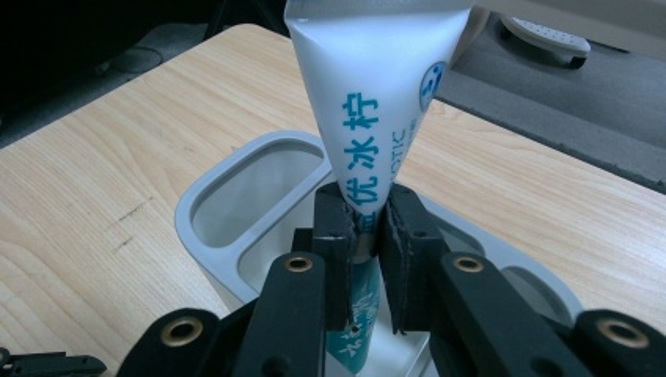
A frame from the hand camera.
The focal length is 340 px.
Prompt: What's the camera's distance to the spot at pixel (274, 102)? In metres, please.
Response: 0.354

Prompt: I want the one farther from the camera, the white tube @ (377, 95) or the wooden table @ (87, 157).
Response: wooden table

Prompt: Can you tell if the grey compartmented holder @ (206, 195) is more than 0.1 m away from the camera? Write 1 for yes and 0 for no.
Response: 1

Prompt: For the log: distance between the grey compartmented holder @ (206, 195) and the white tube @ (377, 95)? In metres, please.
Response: 0.099

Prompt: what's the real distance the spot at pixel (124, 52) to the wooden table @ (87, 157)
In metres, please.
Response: 1.437

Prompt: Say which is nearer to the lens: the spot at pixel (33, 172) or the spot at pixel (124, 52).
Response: spot at pixel (33, 172)

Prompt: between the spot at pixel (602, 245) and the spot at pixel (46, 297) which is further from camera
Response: spot at pixel (602, 245)

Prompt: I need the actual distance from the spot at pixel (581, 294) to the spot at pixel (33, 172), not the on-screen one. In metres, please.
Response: 0.440

